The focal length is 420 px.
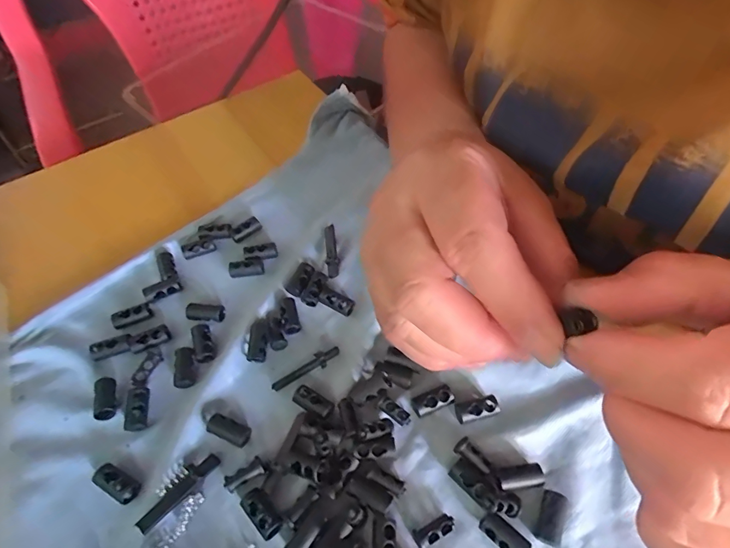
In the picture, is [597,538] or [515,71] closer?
[597,538]

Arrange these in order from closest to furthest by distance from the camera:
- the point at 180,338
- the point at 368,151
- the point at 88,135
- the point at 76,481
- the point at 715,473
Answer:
1. the point at 715,473
2. the point at 76,481
3. the point at 180,338
4. the point at 368,151
5. the point at 88,135

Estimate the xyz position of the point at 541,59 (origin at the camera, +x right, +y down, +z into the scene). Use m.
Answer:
(0.080, -0.097, 0.189)

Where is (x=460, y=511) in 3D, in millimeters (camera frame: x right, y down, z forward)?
(38, 95, 168)

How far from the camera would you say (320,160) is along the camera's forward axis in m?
0.291

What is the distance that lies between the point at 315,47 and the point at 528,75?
75.4 centimetres

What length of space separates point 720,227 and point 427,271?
4.42 inches

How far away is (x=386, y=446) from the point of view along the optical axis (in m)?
0.176

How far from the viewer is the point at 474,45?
21.6cm

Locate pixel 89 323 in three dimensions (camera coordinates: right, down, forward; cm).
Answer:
(-14.6, 2.6, 22.3)

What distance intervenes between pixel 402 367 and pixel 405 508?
0.188ft

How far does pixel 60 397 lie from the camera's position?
200mm

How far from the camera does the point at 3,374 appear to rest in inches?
8.19

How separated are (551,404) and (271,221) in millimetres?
182

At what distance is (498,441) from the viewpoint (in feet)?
0.594

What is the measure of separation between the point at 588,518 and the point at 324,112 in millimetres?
279

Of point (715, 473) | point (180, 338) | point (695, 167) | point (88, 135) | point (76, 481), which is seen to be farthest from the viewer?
point (88, 135)

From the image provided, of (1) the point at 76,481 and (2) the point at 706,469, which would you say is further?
(1) the point at 76,481

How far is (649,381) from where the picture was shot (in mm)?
99

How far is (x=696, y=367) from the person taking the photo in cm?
9.1

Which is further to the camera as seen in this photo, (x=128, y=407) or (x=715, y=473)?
(x=128, y=407)

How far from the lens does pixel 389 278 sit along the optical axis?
0.148 meters
